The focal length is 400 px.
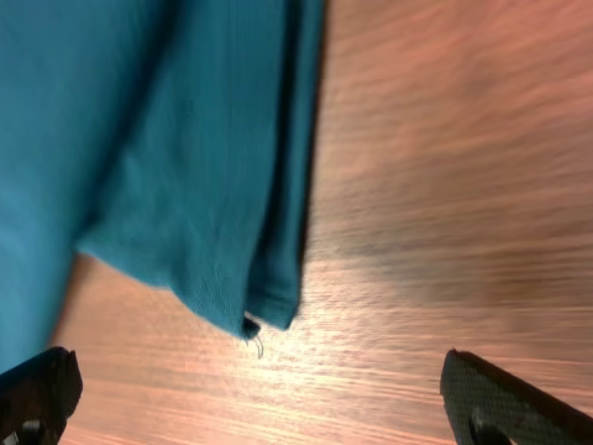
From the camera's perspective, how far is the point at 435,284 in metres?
0.113

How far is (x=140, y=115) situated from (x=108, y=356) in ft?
0.469

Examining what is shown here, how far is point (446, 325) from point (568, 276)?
32mm

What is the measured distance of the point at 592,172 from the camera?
8.8 centimetres

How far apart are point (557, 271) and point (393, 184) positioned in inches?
1.67

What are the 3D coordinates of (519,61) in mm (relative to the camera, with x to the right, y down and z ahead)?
(45, -33, 85)

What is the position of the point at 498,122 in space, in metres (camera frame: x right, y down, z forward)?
(0.044, -0.022, 0.091)

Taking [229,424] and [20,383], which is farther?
[229,424]

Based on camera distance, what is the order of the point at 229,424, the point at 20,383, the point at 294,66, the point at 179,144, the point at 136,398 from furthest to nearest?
the point at 136,398 > the point at 229,424 > the point at 179,144 > the point at 294,66 > the point at 20,383

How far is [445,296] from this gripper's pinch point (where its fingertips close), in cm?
5.4

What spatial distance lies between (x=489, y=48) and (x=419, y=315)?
71 millimetres

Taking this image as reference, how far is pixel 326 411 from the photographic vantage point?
0.496 ft

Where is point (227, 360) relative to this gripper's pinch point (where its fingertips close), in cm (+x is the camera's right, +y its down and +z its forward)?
(-2.0, 2.3, 7.0)

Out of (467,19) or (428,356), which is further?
(428,356)

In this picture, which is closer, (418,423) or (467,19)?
(467,19)

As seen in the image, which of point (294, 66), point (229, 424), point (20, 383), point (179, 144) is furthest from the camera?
point (229, 424)

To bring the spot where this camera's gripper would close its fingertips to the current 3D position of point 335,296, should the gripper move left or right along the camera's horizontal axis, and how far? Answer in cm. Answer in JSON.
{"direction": "right", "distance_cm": 2.1}

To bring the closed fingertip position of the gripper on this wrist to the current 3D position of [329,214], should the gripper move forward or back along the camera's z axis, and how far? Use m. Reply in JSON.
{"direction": "forward", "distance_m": 0.023}

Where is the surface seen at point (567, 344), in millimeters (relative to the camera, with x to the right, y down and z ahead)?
(67, 30, 105)

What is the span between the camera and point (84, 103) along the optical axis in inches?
5.15

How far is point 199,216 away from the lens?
137 millimetres

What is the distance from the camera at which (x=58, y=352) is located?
8.2 cm

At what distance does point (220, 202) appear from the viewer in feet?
0.429

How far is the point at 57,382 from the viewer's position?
0.082 m

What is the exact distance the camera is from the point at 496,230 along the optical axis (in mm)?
101

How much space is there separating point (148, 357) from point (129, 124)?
118 mm

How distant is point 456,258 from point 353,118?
45 millimetres
